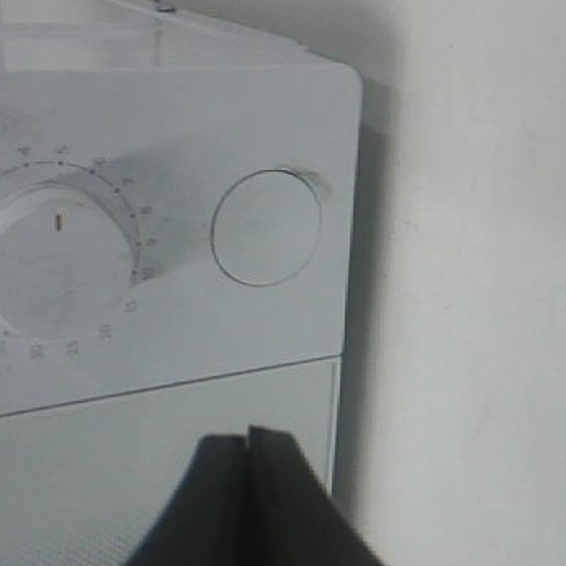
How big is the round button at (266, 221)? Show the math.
Physical size ≈ 3.3 cm
Endpoints: (266, 172), (266, 284)
Size in the image = 284 − 172 = 112 px
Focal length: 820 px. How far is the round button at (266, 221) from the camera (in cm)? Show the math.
Distance = focal length × physical size ÷ size in the image = 820 × 3.3 ÷ 112 = 24.2 cm
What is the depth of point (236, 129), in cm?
22.1
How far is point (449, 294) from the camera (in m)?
0.23
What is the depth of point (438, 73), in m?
0.23
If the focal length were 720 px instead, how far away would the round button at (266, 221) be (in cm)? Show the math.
Distance = focal length × physical size ÷ size in the image = 720 × 3.3 ÷ 112 = 21.2 cm
